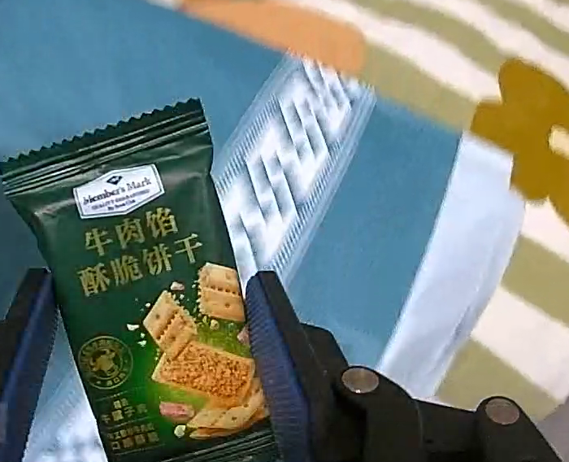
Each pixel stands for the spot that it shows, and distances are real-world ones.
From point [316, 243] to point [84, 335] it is 19.1 cm.
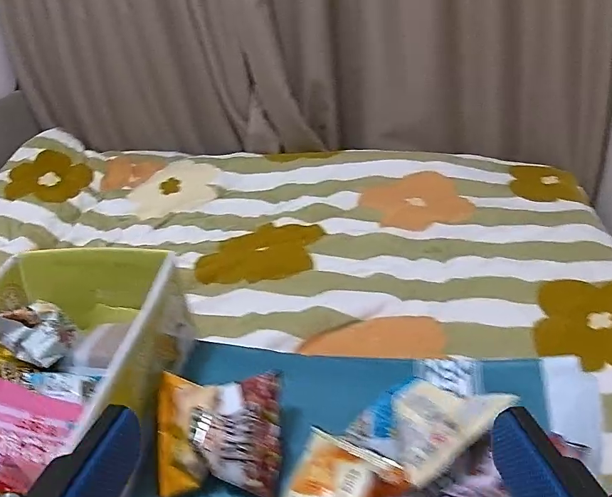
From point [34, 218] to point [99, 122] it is 61.2 cm.
